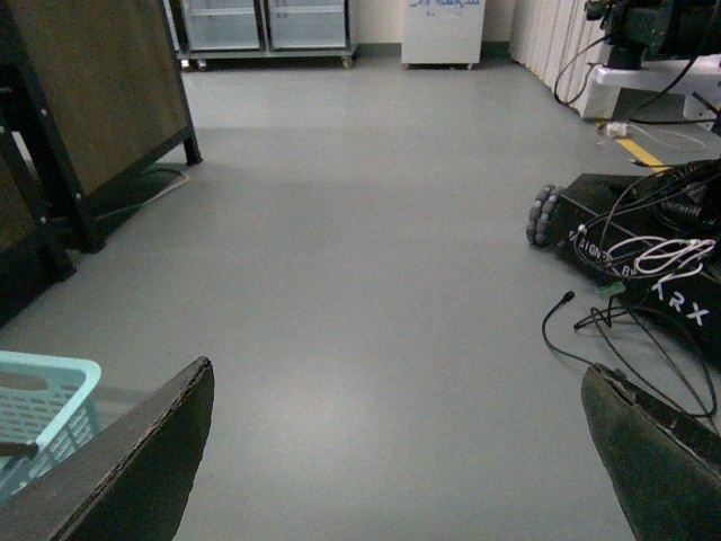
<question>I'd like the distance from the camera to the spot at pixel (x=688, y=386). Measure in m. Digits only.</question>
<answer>0.740</answer>
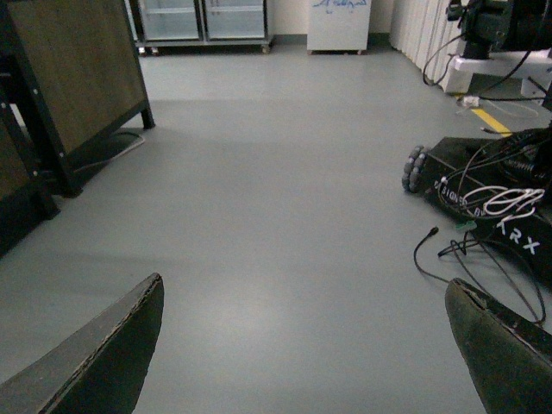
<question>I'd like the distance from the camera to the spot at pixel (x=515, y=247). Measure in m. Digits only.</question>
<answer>0.793</answer>
